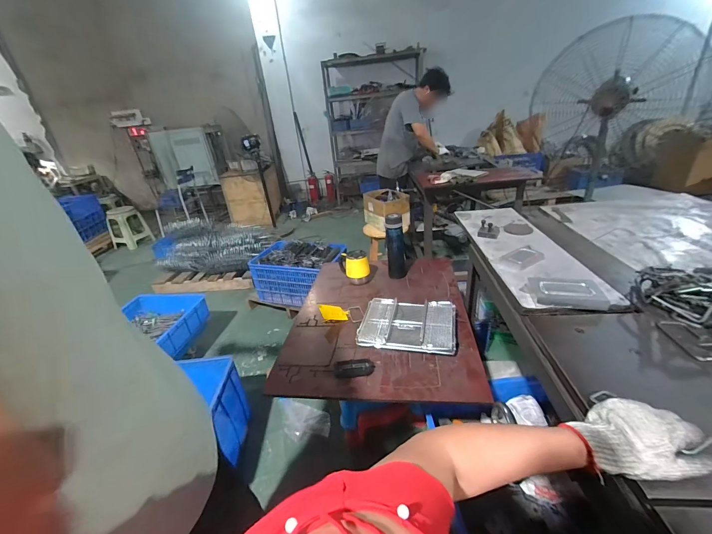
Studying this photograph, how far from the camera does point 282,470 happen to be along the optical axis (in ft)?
4.148

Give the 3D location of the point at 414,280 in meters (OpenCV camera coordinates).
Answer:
(0.259, 0.061, 1.364)

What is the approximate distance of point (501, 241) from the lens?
41.46 inches

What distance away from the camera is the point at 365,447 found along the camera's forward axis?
1.310 metres

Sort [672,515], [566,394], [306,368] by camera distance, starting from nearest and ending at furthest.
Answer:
[672,515] → [566,394] → [306,368]

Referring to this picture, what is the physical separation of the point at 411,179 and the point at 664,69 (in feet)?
4.860

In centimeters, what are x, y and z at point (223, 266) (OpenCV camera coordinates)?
(-115.4, -0.2, 267.2)

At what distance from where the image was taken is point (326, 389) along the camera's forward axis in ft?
2.900

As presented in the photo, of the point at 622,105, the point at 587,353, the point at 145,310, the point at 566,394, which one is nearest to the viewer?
the point at 566,394

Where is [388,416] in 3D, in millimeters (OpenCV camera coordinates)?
(144, 660, 1349)

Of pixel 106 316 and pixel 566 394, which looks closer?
pixel 106 316

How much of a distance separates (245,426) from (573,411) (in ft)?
4.457

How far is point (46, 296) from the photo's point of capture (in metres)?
0.345

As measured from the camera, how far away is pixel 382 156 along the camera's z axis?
2.576m

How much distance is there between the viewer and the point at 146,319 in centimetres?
199.0

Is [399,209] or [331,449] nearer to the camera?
[331,449]

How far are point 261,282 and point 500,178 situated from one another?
65.38 inches

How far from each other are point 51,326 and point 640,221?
1.616 meters

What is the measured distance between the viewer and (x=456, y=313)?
1076 mm

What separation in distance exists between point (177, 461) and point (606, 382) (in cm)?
70.1

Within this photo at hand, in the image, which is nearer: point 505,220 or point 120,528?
point 120,528

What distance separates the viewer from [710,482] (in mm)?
376

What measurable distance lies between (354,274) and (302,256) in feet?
2.809
